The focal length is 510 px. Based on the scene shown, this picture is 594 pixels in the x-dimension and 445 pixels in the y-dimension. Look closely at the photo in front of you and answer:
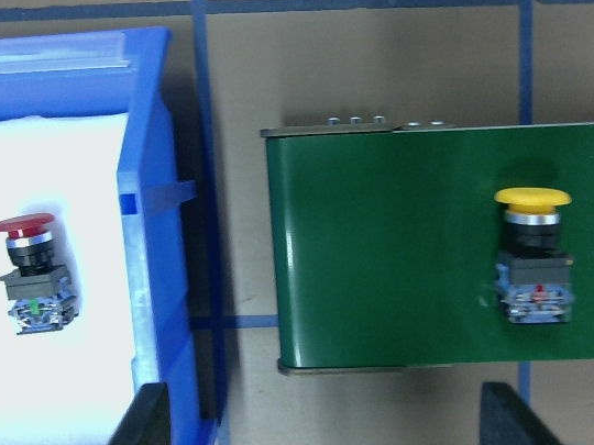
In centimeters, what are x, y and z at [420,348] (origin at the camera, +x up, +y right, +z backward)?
(-8.2, 8.0, -33.4)

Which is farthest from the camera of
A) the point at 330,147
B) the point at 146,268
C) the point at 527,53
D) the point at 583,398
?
the point at 583,398

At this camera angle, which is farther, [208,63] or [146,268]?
[208,63]

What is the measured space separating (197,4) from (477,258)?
0.877ft

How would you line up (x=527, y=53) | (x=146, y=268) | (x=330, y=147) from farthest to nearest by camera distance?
(x=527, y=53)
(x=330, y=147)
(x=146, y=268)

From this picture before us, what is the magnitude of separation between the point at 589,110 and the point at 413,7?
0.153 m

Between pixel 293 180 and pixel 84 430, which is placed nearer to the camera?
pixel 293 180

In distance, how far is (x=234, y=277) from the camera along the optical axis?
0.398 m

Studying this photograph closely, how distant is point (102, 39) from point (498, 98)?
28.2cm

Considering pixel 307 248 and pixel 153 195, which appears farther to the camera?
pixel 307 248

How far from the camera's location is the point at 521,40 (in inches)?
14.75

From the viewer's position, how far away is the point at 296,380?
409 mm

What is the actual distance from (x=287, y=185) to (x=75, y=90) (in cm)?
15.2

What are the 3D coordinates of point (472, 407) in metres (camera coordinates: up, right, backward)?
(-0.147, 0.140, -0.412)

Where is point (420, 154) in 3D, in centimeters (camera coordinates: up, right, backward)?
(4.2, 7.7, -31.7)

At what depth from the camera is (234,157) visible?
0.385 meters

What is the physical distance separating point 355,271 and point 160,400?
0.207 meters

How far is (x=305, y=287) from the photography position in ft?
1.079

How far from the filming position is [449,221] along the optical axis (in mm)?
324

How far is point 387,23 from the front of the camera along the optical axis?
373 millimetres

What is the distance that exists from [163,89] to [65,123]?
0.074 metres

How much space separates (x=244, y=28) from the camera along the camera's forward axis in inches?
14.72

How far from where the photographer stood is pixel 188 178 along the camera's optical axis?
0.387 meters
